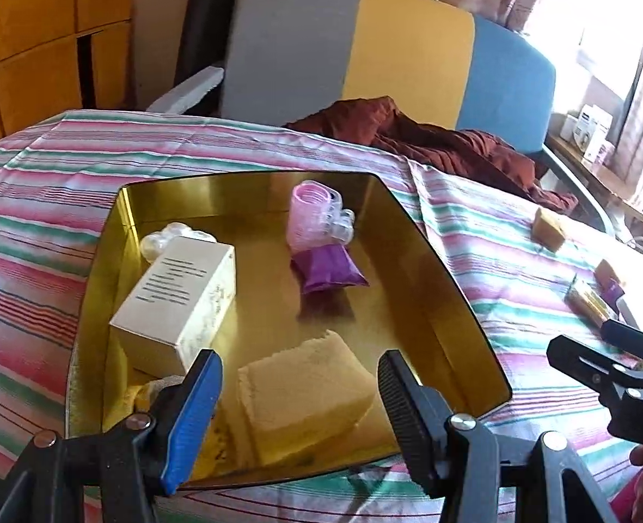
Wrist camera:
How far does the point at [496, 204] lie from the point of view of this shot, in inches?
20.0 inches
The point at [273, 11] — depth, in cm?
81.5 centimeters
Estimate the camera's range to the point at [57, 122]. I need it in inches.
19.2 inches
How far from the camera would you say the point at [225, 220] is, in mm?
347 millimeters
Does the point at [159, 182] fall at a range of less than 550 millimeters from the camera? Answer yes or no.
Yes
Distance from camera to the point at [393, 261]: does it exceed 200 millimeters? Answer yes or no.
Yes
